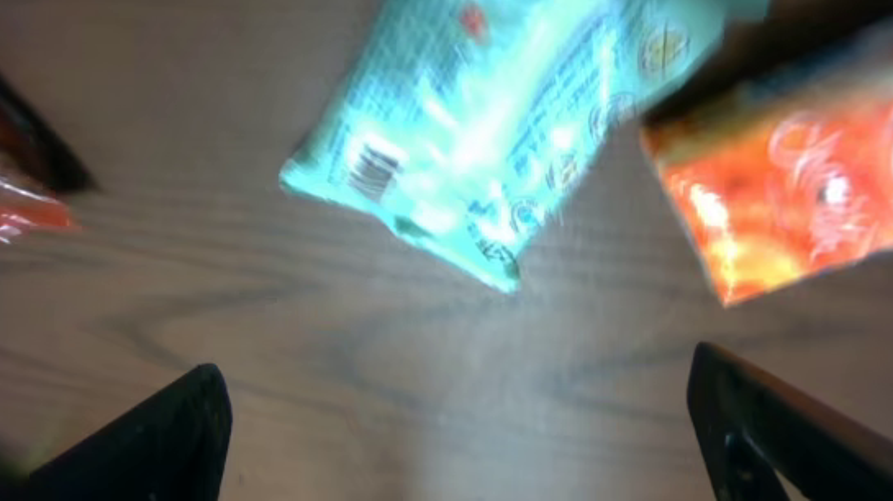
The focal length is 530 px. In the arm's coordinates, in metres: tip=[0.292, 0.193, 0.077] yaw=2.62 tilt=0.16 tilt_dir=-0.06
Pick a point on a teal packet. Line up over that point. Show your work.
Teal packet: pixel (556, 12)
Spot straight below the gripper: (479, 216)
Error right in the picture ≈ 0.016 m
Error up in the picture ≈ 0.058 m
Picture right, in the arm's axes = (cos(yaw), sin(yaw)) = (cos(2.62), sin(2.62)) = (-0.867, 0.498)
Picture up, in the arm's axes = (-sin(yaw), cos(yaw)) = (-0.498, -0.867)
Move = error right × picture right + error up × picture up = 0.016 × (-0.867, 0.498) + 0.058 × (-0.498, -0.867) = (-0.043, -0.042) m
Goal = tip + move = (0.292, 0.193) + (-0.043, -0.042) = (0.249, 0.151) m
Distance to move = √((-0.043)² + (-0.042)²) = 0.060 m
Lined up before the move (within 0.02 m)? 0.060 ≥ 0.02, so no
